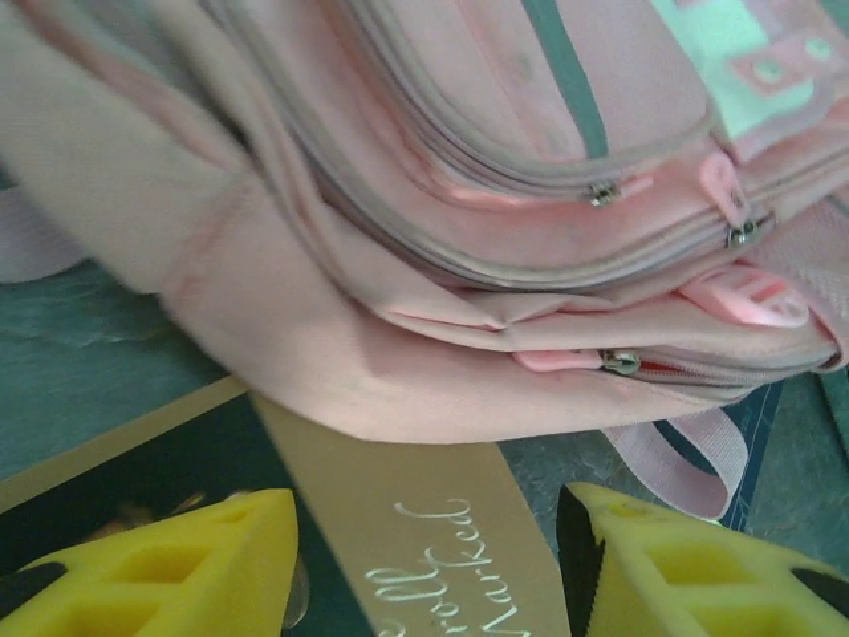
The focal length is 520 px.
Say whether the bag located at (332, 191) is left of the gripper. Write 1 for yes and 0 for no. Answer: 1
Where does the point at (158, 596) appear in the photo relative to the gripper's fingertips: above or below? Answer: below
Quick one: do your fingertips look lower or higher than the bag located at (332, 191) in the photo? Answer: lower
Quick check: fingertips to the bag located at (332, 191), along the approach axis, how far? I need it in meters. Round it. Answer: 0.07
